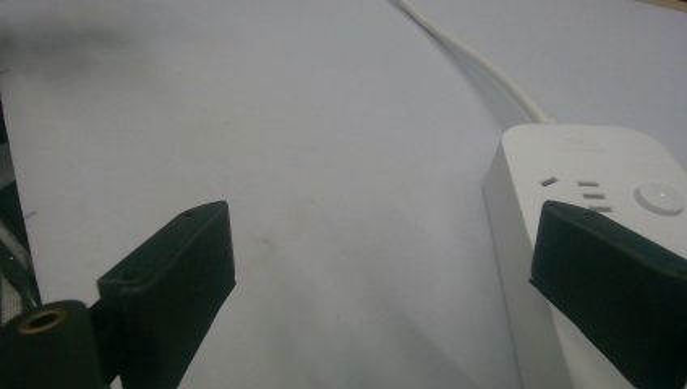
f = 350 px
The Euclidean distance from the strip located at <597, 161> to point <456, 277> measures 2.9 inches.
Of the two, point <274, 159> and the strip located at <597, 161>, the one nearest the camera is the strip located at <597, 161>.
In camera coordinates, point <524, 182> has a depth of 5.3 inches.
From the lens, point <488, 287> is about 5.5 inches away.
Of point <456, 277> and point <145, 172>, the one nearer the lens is point <456, 277>.
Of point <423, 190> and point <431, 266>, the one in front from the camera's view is point <431, 266>.
